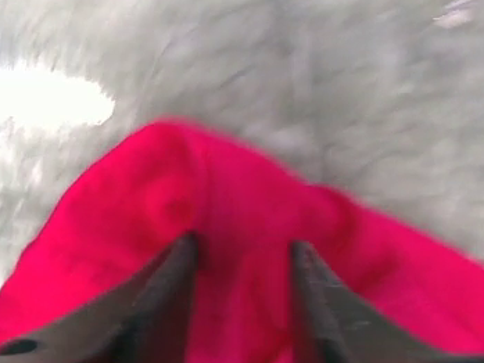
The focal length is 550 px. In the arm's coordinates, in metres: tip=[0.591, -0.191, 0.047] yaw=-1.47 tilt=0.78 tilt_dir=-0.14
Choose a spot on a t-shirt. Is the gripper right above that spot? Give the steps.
T-shirt: at (153, 182)
Going straight down, the gripper lands at: (237, 244)
Offset right in the image ≈ -0.023 m
Offset up in the image ≈ 0.017 m
Image right, in the arm's axes = (cos(yaw), sin(yaw)) = (cos(-1.47), sin(-1.47)) = (0.101, -0.995)
Image up, in the arm's axes = (-sin(yaw), cos(yaw)) = (0.995, 0.101)
Move = offset right × image right + offset up × image up = -0.023 × (0.101, -0.995) + 0.017 × (0.995, 0.101) = (0.015, 0.025) m
New position = tip + move = (0.591, -0.191) + (0.015, 0.025) = (0.606, -0.166) m
Length of the move = √(0.015² + 0.025²) = 0.029 m
Lined up (within 0.02 m)? 0.029 ≥ 0.02, so no
